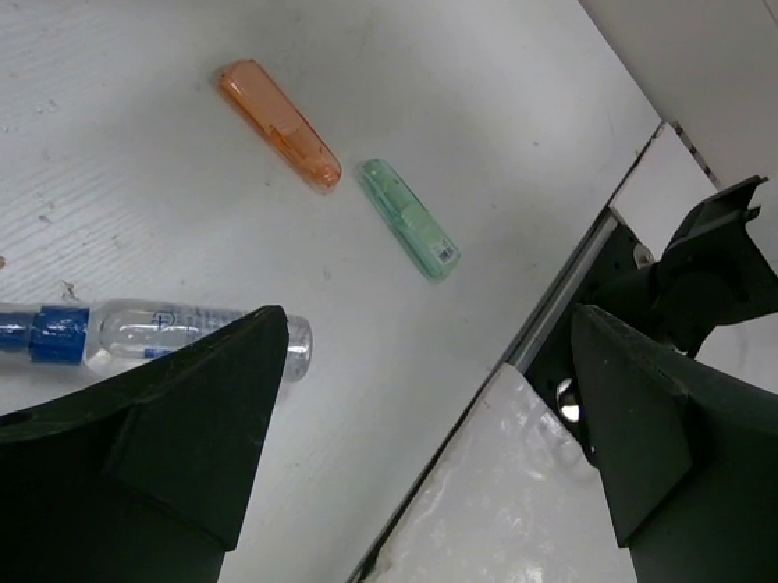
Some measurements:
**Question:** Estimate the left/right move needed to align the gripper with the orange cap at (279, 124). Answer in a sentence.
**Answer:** The left-right offset of the orange cap at (279, 124) with respect to the end effector is 88 mm left.

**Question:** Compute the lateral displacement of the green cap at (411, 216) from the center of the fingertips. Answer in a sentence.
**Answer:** Relative to the jaws, the side-to-side position of the green cap at (411, 216) is 16 mm left.

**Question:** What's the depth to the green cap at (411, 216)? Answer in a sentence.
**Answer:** The green cap at (411, 216) lies at roughly 340 mm from the camera.

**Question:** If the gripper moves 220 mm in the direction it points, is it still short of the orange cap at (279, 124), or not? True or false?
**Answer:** False

